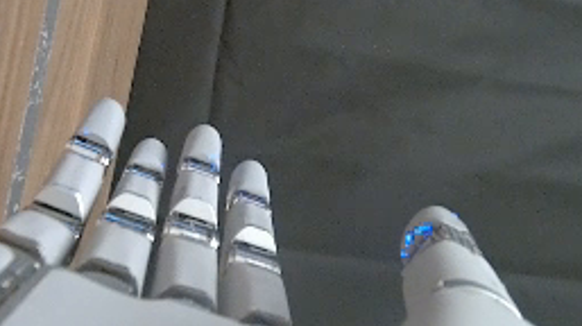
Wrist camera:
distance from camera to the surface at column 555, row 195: 24.0 inches
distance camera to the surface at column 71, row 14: 11.3 inches
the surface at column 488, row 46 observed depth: 23.1 inches
